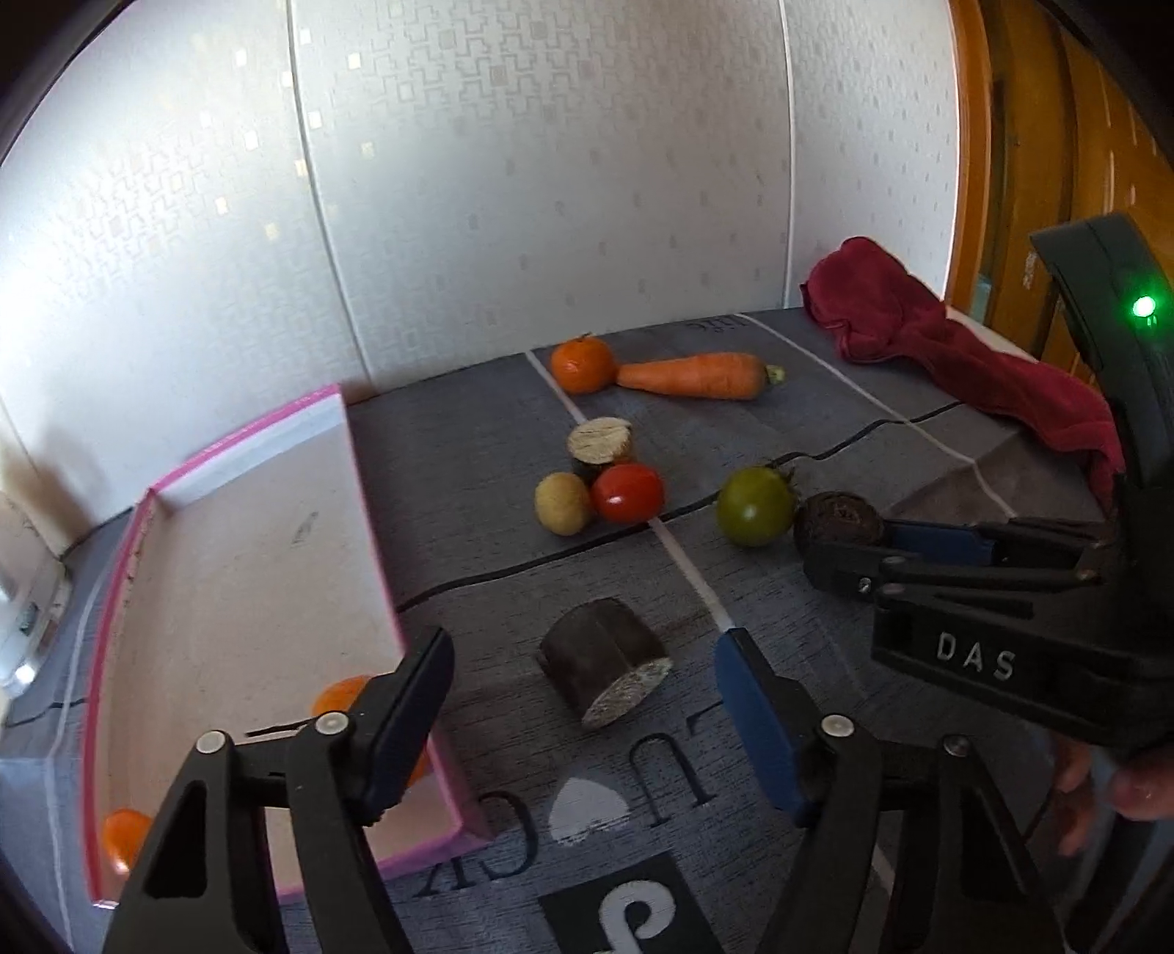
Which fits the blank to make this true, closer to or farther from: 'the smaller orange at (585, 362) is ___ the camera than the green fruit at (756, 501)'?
farther from
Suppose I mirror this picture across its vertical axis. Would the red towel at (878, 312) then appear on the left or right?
left
